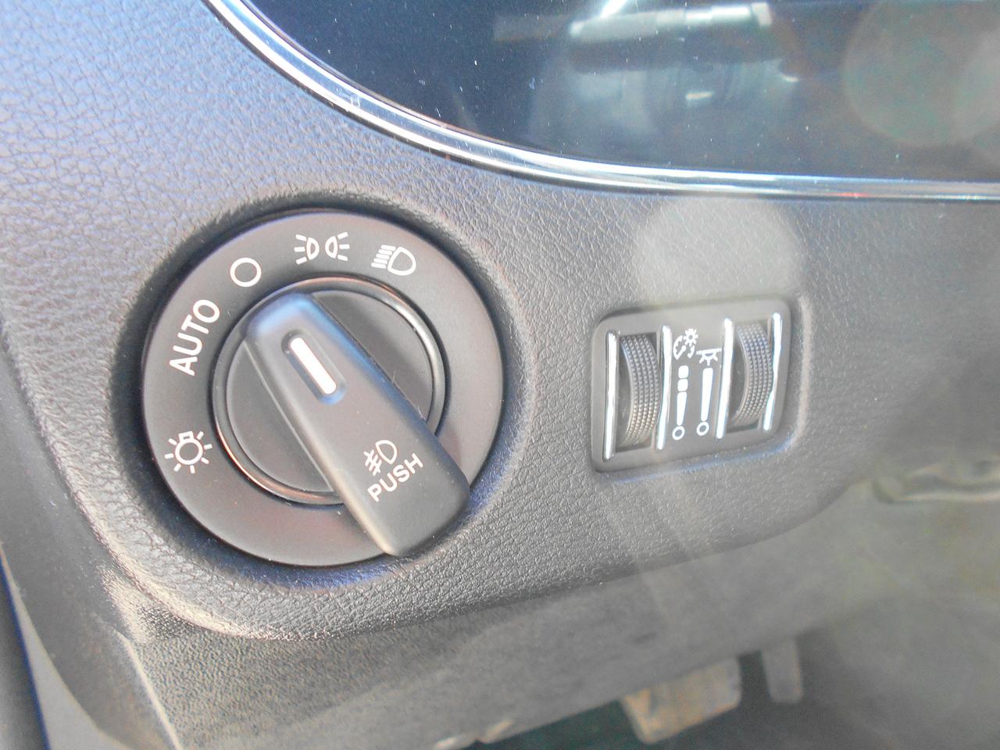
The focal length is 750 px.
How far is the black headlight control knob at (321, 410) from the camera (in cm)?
14.7
